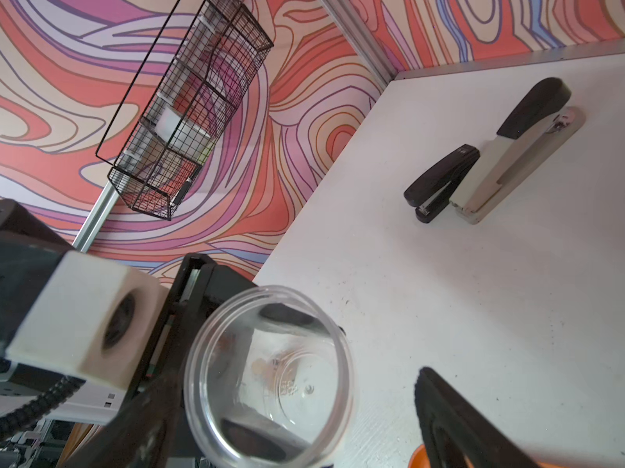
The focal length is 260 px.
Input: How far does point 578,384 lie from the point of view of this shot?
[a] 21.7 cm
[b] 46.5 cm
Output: [a] 21.7 cm
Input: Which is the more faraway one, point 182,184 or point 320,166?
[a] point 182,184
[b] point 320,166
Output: [b] point 320,166
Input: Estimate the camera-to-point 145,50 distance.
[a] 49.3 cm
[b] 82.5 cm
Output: [a] 49.3 cm
